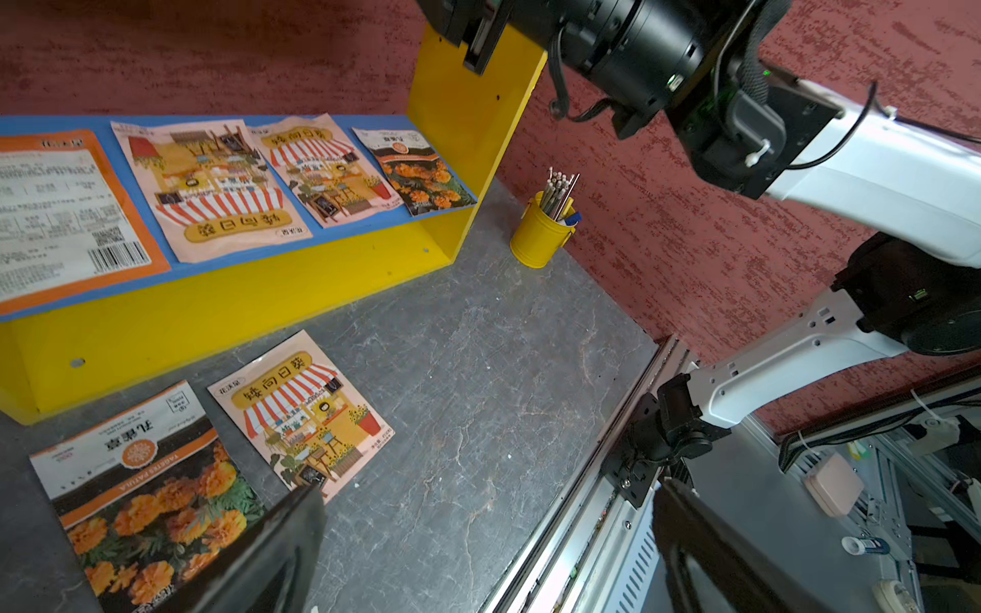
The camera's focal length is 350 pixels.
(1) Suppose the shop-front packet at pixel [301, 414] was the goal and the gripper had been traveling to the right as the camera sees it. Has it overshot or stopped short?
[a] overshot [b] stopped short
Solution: a
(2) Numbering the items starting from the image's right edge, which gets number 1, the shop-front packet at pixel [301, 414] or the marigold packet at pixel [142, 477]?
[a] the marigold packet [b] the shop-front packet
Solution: b
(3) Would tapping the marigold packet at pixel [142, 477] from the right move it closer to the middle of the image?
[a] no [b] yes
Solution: a
